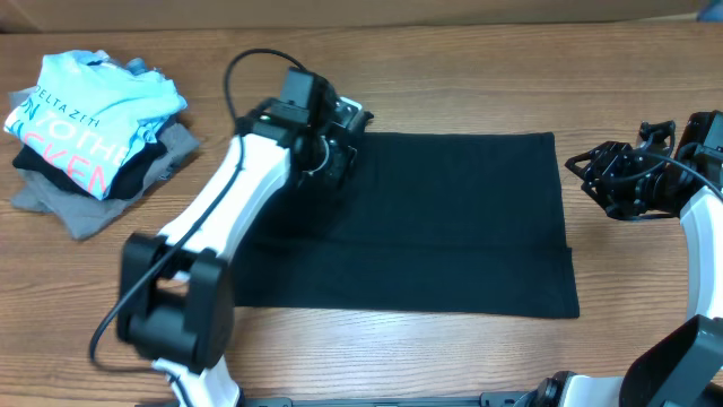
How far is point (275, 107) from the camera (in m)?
0.66
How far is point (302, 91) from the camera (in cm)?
65.6
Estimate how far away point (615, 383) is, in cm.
56.6
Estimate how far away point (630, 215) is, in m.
0.73
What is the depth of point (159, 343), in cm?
46.7
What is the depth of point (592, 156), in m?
0.75
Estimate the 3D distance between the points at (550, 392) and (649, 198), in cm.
29.0
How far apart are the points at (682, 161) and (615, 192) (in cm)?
13.6
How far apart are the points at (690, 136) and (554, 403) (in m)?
0.39
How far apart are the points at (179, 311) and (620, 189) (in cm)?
57.9
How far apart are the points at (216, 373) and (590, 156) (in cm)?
59.0
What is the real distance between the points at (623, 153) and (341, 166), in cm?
39.0
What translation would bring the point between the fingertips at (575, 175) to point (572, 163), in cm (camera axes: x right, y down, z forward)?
-1.6, -1.7, -2.5
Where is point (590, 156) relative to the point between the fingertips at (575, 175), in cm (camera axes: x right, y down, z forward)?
0.1, -2.5, -5.1
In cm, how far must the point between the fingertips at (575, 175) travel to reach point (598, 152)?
7.5
